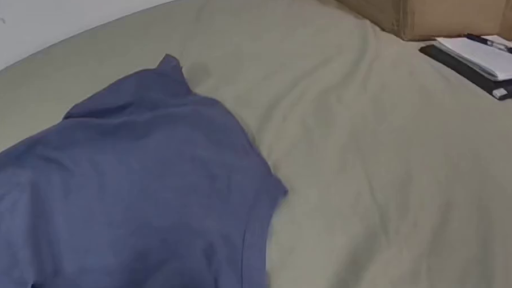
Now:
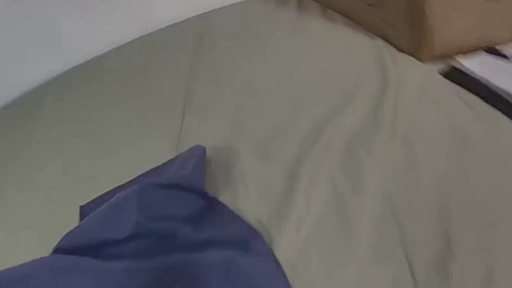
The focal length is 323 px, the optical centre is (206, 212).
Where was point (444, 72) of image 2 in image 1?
[421, 48]
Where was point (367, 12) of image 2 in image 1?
out of view
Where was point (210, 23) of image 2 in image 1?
[211, 0]
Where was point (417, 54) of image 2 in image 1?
[399, 33]
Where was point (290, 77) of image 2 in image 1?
[277, 43]
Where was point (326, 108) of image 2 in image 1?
[306, 67]
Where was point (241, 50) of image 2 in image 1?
[236, 22]
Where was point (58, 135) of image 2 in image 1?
[58, 87]
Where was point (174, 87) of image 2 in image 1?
[170, 48]
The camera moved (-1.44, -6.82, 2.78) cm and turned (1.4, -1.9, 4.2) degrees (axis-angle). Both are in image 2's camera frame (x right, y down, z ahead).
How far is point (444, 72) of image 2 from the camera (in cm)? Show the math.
Match in image 1: (421, 48)
Lens distortion: too large to triangulate
Depth by eye ≈ 36.1 cm
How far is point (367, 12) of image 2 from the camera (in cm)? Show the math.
Match in image 1: out of view, so can't triangulate
Depth by eye ≈ 47.6 cm
